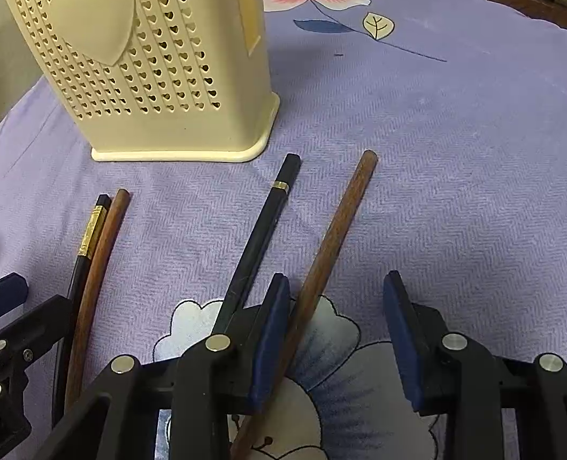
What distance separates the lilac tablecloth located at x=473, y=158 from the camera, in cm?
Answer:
Depth: 14.8 cm.
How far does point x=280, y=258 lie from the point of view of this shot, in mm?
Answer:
Depth: 140 mm.
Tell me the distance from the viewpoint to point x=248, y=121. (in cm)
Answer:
Roughly 16.2 cm.
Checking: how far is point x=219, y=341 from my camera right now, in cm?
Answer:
Roughly 8.1 cm from the viewpoint.
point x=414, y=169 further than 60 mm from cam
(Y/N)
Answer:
Y
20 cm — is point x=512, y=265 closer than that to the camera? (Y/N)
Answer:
Y
